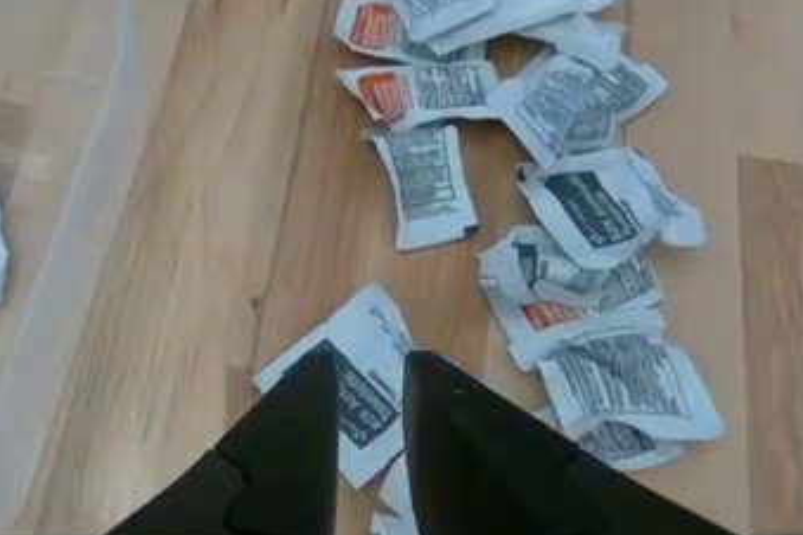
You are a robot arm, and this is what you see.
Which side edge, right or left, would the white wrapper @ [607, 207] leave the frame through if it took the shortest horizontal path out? Right.
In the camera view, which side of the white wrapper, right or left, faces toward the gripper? Left.
